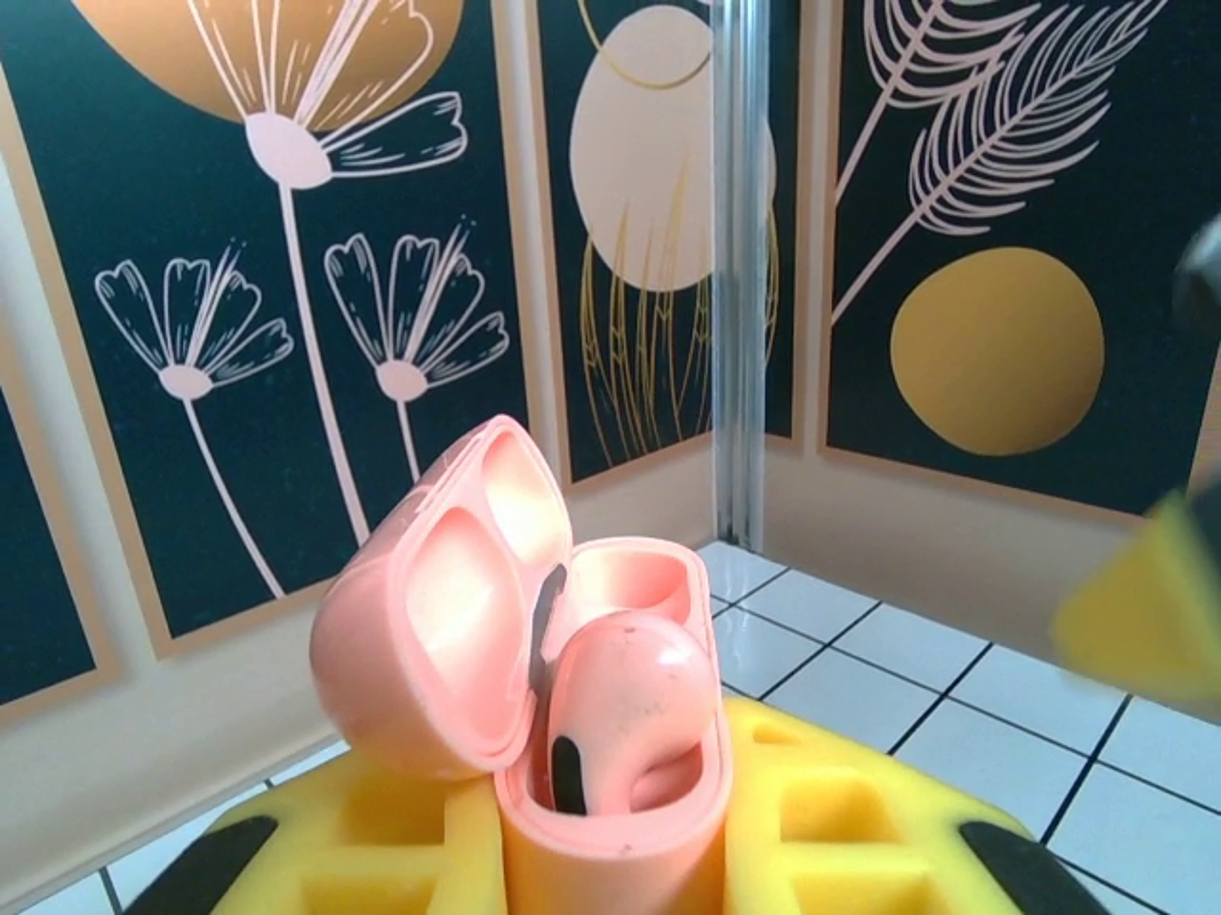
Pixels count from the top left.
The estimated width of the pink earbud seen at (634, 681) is 1.5 cm.
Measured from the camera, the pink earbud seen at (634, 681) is 6.7 cm away.
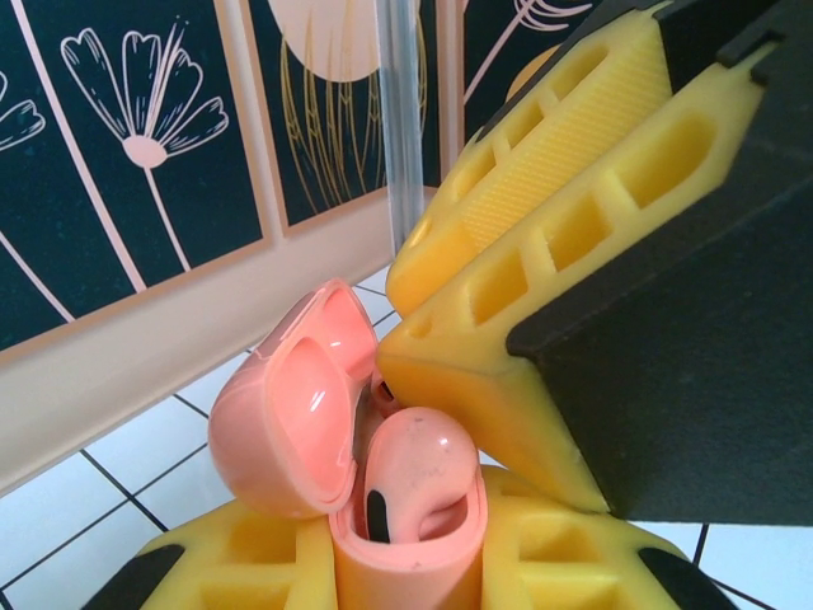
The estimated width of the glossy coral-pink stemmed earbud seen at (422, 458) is 1.5 cm.
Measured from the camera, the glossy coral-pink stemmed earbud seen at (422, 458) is 6.5 cm away.
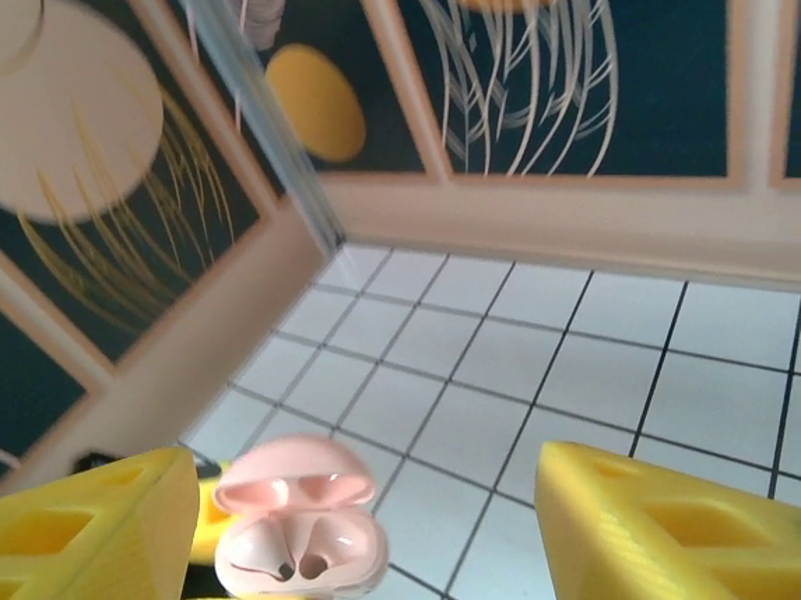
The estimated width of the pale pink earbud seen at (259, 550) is 1.6 cm.
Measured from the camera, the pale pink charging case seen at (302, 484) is 15.6 cm away.
